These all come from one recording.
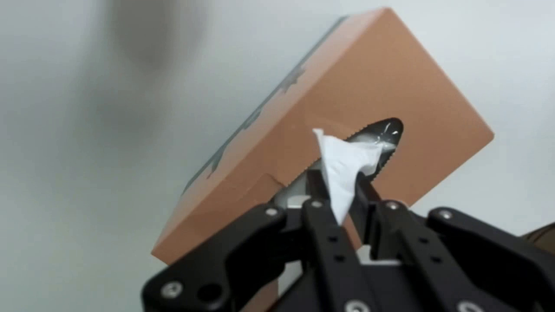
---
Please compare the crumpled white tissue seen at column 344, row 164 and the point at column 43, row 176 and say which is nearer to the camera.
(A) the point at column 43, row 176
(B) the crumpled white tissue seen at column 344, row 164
(B) the crumpled white tissue seen at column 344, row 164
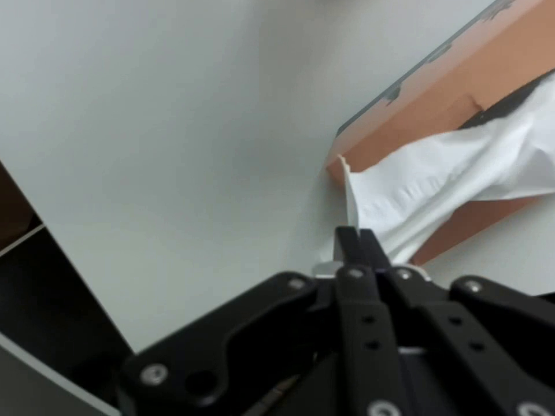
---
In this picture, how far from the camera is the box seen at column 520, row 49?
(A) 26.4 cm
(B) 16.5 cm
(A) 26.4 cm
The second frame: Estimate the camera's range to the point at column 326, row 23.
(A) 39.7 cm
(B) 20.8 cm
(A) 39.7 cm
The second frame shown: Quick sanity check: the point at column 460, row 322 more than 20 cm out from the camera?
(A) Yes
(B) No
(B) No
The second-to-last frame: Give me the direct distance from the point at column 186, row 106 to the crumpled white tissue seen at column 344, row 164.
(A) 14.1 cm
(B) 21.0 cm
(B) 21.0 cm
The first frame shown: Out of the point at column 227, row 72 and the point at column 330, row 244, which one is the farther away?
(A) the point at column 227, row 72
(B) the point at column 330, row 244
(A) the point at column 227, row 72
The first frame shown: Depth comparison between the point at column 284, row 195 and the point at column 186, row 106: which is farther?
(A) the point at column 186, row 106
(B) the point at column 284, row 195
(A) the point at column 186, row 106
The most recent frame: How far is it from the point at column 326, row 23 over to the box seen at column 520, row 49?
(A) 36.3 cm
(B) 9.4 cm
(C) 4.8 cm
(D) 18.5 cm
(D) 18.5 cm
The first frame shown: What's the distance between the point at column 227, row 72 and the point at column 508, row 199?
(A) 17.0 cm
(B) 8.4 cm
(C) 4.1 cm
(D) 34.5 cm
(D) 34.5 cm
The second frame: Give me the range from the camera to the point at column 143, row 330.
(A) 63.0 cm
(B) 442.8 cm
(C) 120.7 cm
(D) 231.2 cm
(A) 63.0 cm
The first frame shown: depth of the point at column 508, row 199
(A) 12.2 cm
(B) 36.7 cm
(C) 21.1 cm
(B) 36.7 cm
